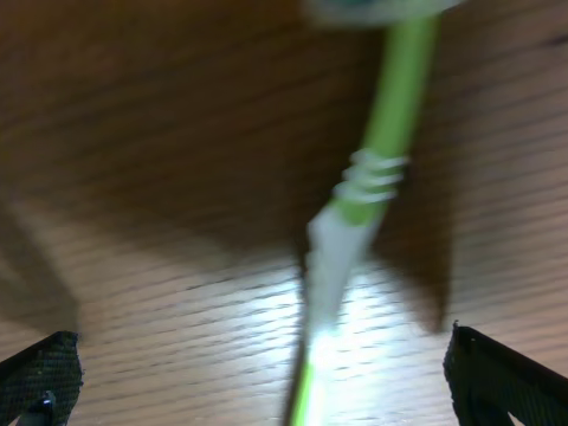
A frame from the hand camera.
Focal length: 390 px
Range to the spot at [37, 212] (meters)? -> 0.082 meters
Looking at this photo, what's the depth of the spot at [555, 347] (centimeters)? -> 11.0 centimeters
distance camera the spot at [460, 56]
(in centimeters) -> 7.7 centimeters
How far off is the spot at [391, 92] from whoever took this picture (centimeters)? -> 7.6 centimeters
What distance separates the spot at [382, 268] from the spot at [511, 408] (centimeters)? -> 3.6 centimeters
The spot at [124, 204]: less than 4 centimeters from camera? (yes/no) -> no
